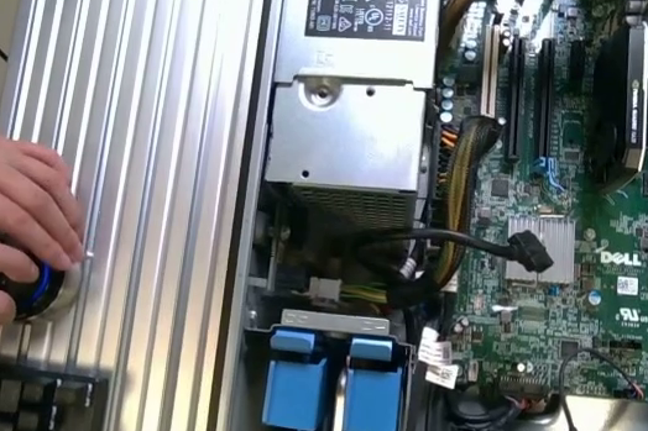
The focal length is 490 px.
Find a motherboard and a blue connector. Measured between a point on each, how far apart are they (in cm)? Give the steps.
Motherboard: at (646, 285), depth ≈ 32.3 cm
Blue connector: at (374, 390), depth ≈ 19.5 cm
Difference across the image ≈ 19.1 cm
Depth difference = 32.3 - 19.5 = 12.8 cm
Total distance = sqrt(difference across the image^2 + depth difference^2) = sqrt(19.1^2 + 12.8^2) = 23.0 cm
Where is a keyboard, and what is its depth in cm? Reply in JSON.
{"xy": [30, 421], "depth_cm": 33.0}
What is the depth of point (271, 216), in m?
0.215
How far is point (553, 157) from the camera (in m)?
0.340
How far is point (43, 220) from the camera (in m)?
0.340
